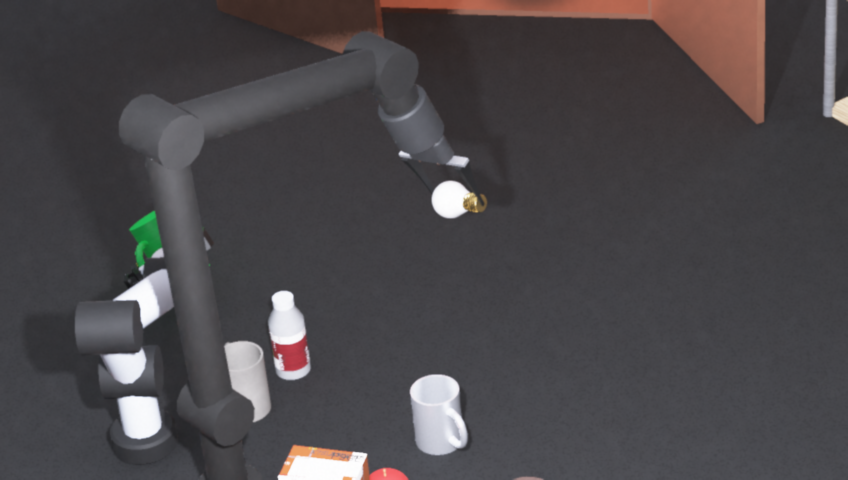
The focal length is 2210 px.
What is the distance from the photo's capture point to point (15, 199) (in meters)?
3.693

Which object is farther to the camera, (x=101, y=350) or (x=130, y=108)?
(x=101, y=350)

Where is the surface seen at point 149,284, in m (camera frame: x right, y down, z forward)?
(-0.374, 0.061, 3.014)

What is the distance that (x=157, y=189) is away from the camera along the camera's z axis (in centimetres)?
269.8

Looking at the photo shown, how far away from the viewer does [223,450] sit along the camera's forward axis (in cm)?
294.0

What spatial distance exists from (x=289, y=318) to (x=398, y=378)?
0.602ft

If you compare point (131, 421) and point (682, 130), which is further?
point (682, 130)

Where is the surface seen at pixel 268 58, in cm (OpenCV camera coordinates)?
(-28.2, -32.9, 400.7)

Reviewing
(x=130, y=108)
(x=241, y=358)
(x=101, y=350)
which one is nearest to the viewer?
(x=130, y=108)

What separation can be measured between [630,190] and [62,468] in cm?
103.7

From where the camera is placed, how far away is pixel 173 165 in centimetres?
265.7

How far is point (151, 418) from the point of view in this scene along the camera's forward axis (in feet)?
10.142

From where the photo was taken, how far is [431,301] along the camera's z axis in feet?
11.043

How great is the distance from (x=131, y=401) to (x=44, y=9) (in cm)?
138.0

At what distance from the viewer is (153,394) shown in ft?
10.001

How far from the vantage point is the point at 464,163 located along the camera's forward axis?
3.037 metres

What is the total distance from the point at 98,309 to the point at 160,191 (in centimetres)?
28.7
